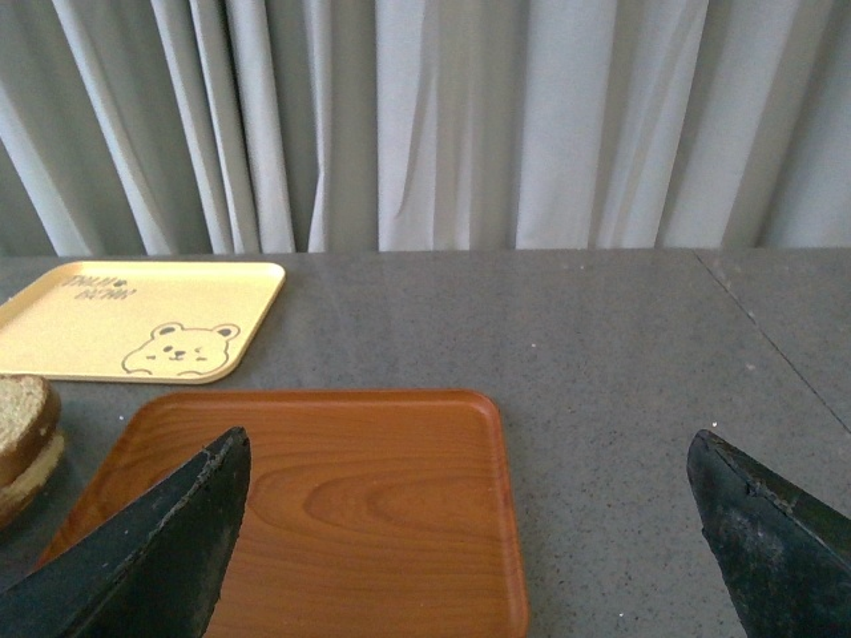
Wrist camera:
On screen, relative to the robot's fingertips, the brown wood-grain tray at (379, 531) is lower.
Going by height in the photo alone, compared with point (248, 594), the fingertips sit higher.
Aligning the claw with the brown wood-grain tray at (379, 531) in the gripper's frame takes 0.040 meters left and 0.227 meters down.
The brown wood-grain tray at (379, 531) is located 0.281 meters from the end effector's fingertips.
